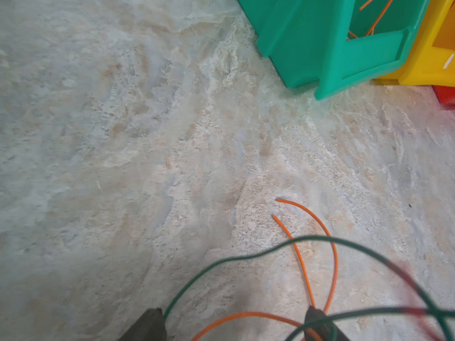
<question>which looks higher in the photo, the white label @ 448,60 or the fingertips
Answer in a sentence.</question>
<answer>In the photo, the white label @ 448,60 appears higher than the fingertips.</answer>
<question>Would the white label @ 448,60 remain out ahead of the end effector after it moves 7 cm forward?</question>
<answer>Yes.</answer>
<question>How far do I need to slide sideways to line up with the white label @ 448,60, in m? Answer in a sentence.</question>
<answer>Centering the tool tip on the white label @ 448,60 calls for a sideways translation of 0.201 m to the right.</answer>
